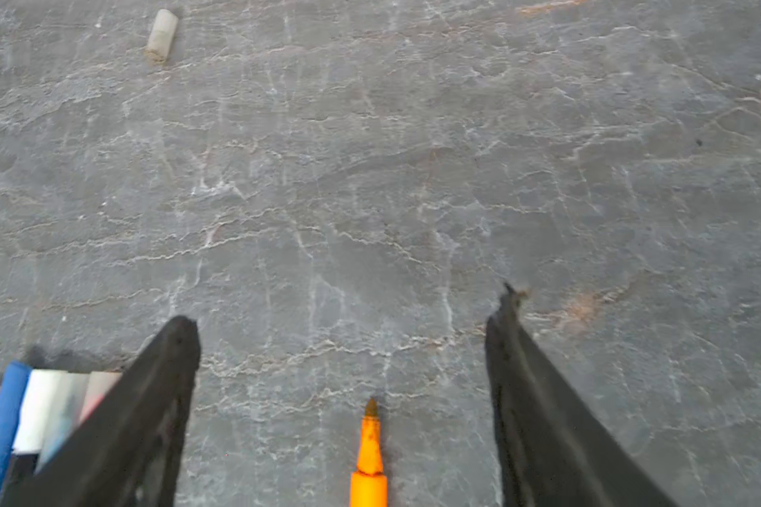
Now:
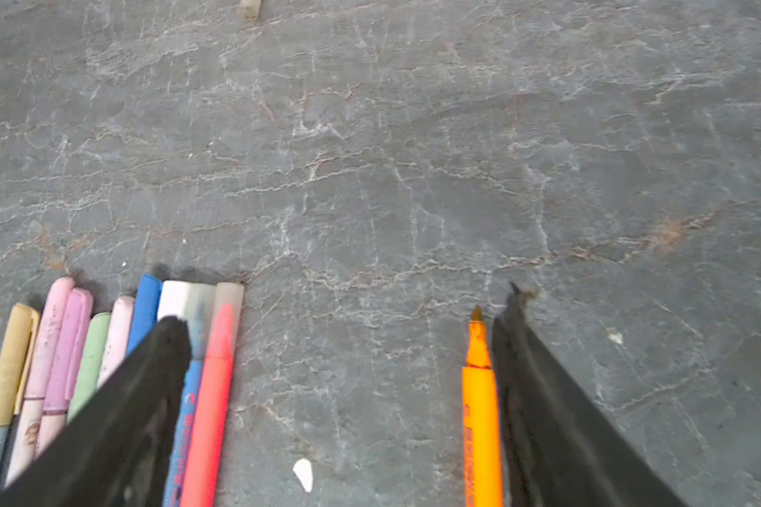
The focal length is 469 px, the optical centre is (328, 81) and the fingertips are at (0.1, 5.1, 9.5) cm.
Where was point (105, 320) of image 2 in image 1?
out of view
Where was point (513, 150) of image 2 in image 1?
[422, 212]
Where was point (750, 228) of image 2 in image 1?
[665, 303]
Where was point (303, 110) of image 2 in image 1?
[205, 165]
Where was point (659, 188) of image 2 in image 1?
[572, 255]
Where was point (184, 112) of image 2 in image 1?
[78, 168]
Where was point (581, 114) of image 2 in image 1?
[495, 171]
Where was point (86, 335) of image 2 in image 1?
out of view
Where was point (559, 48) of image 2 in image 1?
[476, 97]
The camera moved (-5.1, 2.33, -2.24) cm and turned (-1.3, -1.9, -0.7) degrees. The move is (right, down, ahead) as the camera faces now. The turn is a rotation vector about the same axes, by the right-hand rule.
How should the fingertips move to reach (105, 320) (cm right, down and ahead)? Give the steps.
In image 1: out of view, so can't triangulate
Estimated depth ≈ 26.9 cm
Right of the camera ≈ -12.9 cm
Down from the camera ≈ 12.9 cm
From the fingertips = (right, down, depth) - fingertips = (-12.9, 12.9, 26.9) - (0.1, 5.1, 9.5) = (-13.0, 7.8, 17.4) cm
If I closed now, would that point be between the fingertips? no
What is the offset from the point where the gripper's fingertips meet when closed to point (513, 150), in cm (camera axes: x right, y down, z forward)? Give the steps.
In image 1: (422, 212)
Lens distortion: small
Corrected for the turn = (422, 212) rotated by (1.3, 1.9, 0.7) degrees = (436, 203)
Shift in x = 436 - 513 = -77 px
Pixels from centre = 436 - 328 = 108 px
Depth = (focal length · move right - pixels from centre · move ahead) / shift = (469 · (-5.1) - 108 · (-2.24)) / (-77) = (-2391.9 - (-241.92)) / (-77) = -2149.98 / (-77) = 27.9 cm
Right of the camera ≈ 11.0 cm
Down from the camera ≈ 3.9 cm
From the fingertips = (right, down, depth) - fingertips = (11.0, 3.9, 27.9) - (0.1, 5.1, 9.5) = (10.9, -1.2, 18.4) cm
If I closed now, would that point be between the fingertips? no
